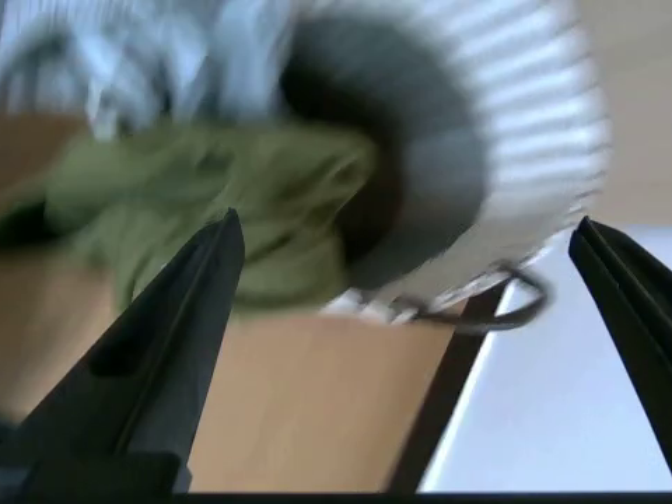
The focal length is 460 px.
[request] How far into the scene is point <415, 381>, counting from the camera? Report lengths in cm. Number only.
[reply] 98.9
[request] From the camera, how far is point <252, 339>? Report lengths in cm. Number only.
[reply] 79.1
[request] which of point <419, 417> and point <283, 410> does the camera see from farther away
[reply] point <419, 417>
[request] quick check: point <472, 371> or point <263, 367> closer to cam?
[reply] point <263, 367>
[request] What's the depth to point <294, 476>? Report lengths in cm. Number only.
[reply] 85.9
